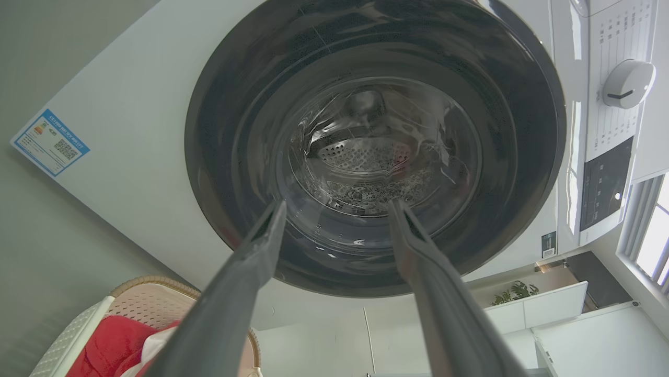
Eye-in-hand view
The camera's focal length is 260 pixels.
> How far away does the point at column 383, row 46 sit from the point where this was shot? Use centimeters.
24.4
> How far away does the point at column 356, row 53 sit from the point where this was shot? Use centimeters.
24.8
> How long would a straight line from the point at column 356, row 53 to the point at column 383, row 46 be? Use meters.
0.026
